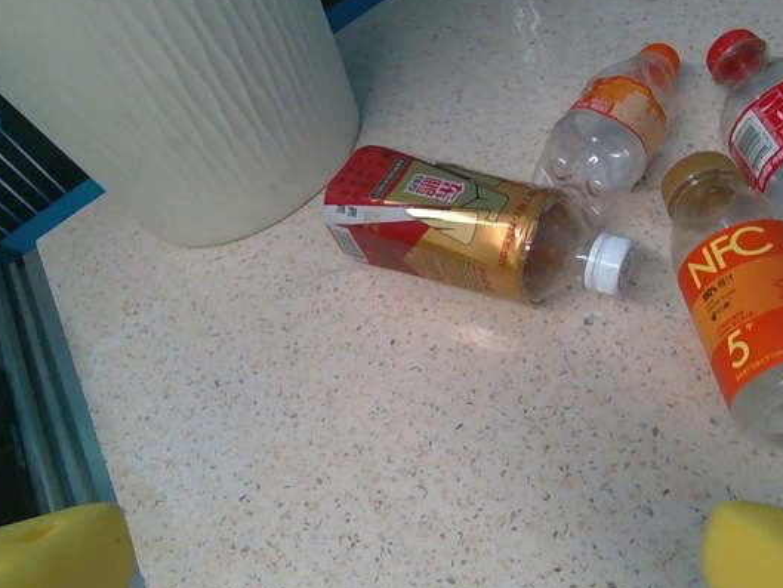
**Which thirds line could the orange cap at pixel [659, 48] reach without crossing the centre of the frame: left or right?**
right

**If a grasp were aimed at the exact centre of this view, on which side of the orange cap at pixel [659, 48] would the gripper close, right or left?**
left

